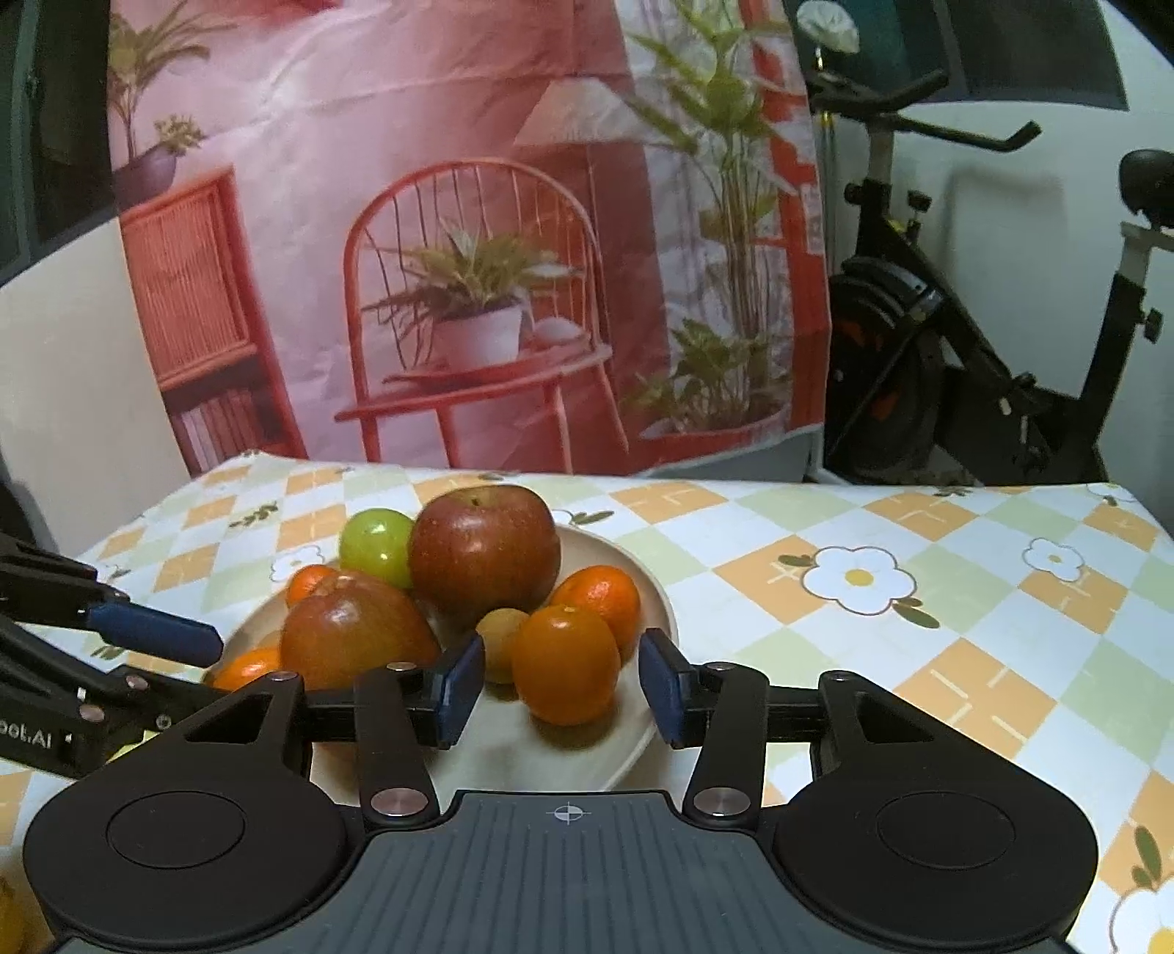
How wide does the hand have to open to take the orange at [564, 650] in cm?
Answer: 3.0 cm
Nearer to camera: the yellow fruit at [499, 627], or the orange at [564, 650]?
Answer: the orange
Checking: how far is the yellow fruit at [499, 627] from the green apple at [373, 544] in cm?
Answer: 8.2 cm
